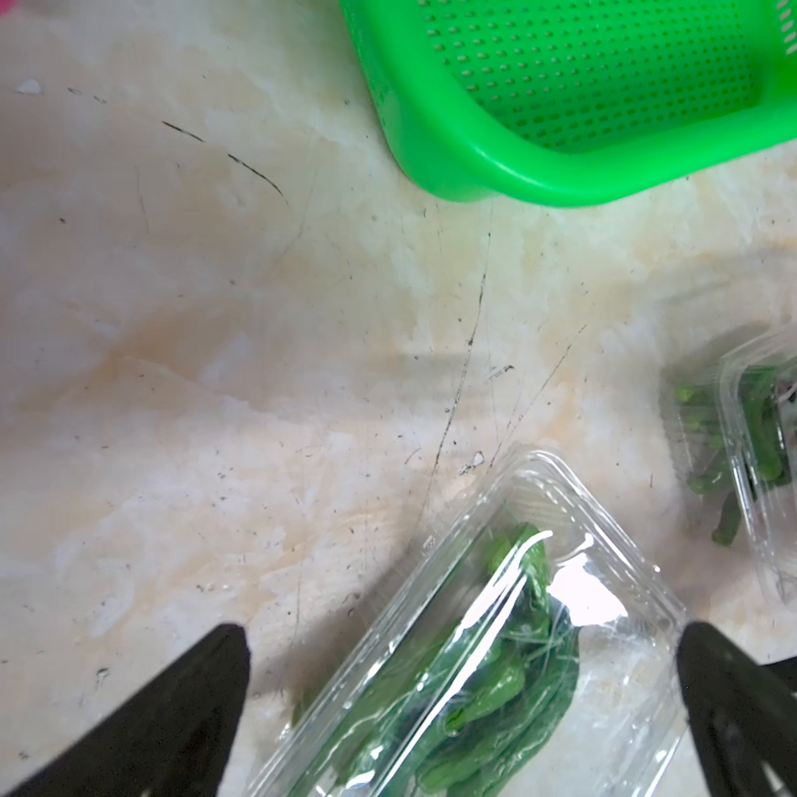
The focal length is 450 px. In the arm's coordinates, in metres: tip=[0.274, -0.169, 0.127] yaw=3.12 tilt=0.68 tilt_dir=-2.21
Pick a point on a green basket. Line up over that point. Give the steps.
Green basket: pixel (570, 103)
Going straight down, the gripper lands at: (350, 531)
Gap right in the picture ≈ 0.118 m
Gap up in the picture ≈ 0.216 m
Picture right, in the arm's axes = (cos(yaw), sin(yaw)) = (cos(3.12), sin(3.12)) = (-1.000, 0.022)
Picture up, in the arm's axes = (-sin(yaw), cos(yaw)) = (-0.022, -1.000)
Move = gap right · picture right + gap up · picture up = 0.118 · (-1.000, 0.022) + 0.216 · (-0.022, -1.000) = (-0.123, -0.213) m
New position = tip + move = (0.274, -0.169) + (-0.123, -0.213) = (0.151, -0.382) m
Length of the move = √((-0.123)² + (-0.213)²) = 0.246 m
Lined up before moving (within 0.02 m)? 0.246 ≥ 0.02, so no
